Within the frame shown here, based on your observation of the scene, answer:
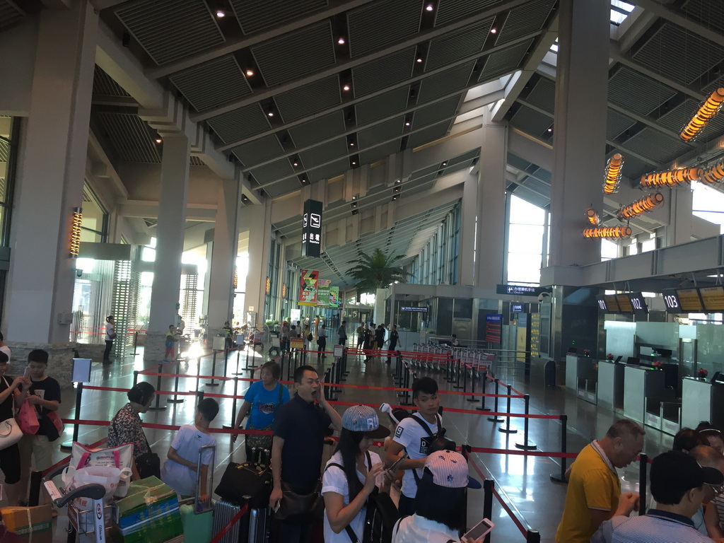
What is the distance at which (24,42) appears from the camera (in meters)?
13.2

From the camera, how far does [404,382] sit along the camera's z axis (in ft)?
59.2

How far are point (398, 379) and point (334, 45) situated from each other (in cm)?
1138

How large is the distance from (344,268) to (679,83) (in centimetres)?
5282

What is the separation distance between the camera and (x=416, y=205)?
44125mm

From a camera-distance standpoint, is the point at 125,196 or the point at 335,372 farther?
the point at 125,196

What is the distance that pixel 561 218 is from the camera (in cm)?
1978

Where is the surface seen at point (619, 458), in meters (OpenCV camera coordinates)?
(1.56, 1.13, 3.39)

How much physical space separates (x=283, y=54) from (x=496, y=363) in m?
14.6

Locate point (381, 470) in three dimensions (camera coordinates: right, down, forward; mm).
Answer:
(105, 1079, 3031)

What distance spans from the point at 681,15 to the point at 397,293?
19.7 meters

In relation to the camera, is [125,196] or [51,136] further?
[125,196]

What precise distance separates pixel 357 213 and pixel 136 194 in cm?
1922

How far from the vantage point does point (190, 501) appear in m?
4.43

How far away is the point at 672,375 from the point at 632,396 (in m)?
1.34

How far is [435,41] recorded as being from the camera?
20562 mm

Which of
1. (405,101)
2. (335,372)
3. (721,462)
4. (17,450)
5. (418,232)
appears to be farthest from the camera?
(418,232)

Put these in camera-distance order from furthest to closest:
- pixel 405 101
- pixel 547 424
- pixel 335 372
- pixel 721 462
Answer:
pixel 405 101 → pixel 335 372 → pixel 547 424 → pixel 721 462

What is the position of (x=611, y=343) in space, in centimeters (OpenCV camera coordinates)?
(818, 235, 1830)

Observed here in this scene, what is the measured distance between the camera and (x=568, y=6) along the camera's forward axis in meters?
20.4

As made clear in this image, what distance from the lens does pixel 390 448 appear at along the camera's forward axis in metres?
4.26

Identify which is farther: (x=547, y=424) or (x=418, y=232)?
(x=418, y=232)

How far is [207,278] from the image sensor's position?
36.2 metres
